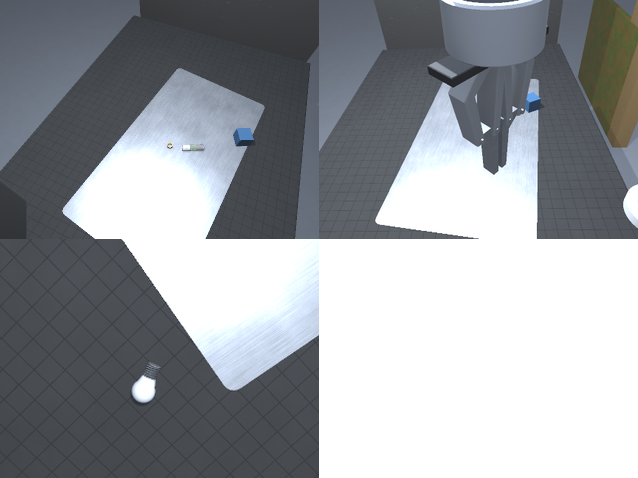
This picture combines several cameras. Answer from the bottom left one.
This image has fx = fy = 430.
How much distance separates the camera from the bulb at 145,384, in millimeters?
360 mm

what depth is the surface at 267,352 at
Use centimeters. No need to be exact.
38 cm

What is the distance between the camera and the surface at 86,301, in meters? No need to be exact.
0.36 m

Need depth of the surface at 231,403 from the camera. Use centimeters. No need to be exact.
39 cm

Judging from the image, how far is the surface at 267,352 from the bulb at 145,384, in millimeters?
111 mm

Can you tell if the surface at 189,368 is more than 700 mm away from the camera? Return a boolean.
False

